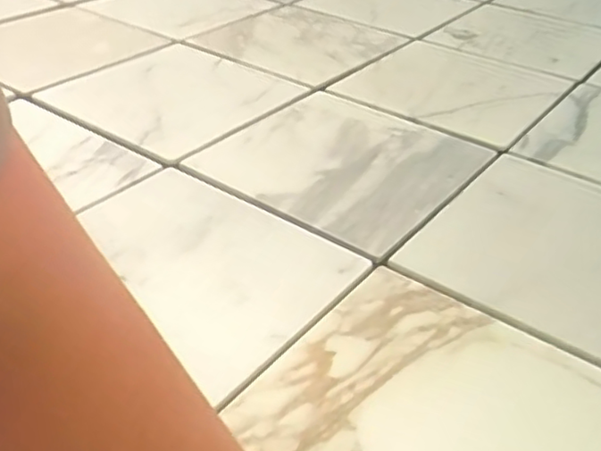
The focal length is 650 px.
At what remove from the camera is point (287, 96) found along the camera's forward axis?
3.266 feet

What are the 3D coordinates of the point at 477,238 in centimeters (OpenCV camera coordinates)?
(19.1, 1.4, 70.2)

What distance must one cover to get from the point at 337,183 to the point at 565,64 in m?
0.607

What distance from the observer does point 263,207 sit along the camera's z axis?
2.450 feet

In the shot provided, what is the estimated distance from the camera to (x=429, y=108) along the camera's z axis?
37.68 inches

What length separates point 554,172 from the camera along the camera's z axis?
84.5cm

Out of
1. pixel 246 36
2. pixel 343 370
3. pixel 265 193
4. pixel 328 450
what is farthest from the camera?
pixel 246 36

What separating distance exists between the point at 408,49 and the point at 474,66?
0.120m

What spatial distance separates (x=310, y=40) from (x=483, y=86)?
0.321m

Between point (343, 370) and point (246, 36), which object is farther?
point (246, 36)

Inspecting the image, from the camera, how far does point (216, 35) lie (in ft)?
3.668

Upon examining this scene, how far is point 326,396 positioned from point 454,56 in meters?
0.781

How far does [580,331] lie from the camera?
1.952 ft

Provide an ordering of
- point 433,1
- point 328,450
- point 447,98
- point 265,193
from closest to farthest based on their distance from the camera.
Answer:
point 328,450, point 265,193, point 447,98, point 433,1

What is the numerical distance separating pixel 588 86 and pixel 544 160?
1.060ft

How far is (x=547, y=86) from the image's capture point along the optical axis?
107.7 cm

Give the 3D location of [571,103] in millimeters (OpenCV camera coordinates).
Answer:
(424, -192, 1019)

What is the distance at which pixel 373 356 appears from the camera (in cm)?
56.8

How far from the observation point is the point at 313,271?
649mm

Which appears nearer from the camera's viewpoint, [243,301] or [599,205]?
[243,301]

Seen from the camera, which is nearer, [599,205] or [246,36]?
[599,205]

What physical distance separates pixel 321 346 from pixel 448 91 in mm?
560

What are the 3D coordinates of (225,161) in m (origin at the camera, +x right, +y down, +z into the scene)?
(-0.093, -0.080, 0.813)
